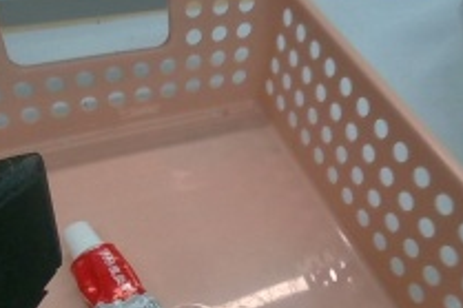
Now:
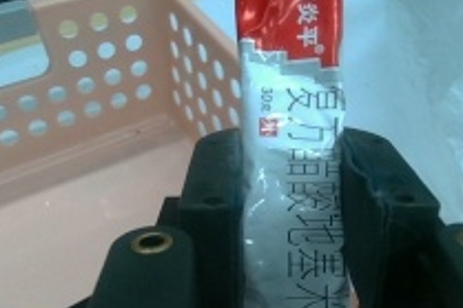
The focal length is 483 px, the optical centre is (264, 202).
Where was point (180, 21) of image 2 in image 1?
[296, 17]
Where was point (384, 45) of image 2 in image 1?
[454, 68]
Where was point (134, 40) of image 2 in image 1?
[244, 28]
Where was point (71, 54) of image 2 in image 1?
[190, 31]
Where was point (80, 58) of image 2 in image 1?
[196, 37]
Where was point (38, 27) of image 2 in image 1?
[169, 3]
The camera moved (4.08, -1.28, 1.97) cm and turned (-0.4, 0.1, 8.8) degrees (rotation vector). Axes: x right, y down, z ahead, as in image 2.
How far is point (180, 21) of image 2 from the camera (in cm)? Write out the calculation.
In image 1: (296, 17)
Lens distortion: small
With the camera's turn undone = (296, 17) rotated by (0.4, -0.1, -8.8) degrees = (266, 10)
Disparity in x = 266 - 180 = 86 px
Pixels from centre = 266 - 264 = 2 px
Depth = (focal length * move right - pixels from centre * move ahead) / disparity = (483 * 4.08 - 2 * 1.97) / 86 = (1970.64 - 3.94) / 86 = 1966.7 / 86 = 22.9 cm
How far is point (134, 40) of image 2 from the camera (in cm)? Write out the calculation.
In image 1: (244, 28)
Lens distortion: small
With the camera's turn undone = (244, 28) rotated by (0.4, -0.1, -8.8) degrees = (216, 29)
Disparity in x = 216 - 134 = 82 px
Pixels from centre = 216 - 264 = -48 px
Depth = (focal length * move right - pixels from centre * move ahead) / disparity = (483 * 4.08 - (-48) * 1.97) / 82 = (1970.64 - (-94.56)) / 82 = 2065.2 / 82 = 25.2 cm
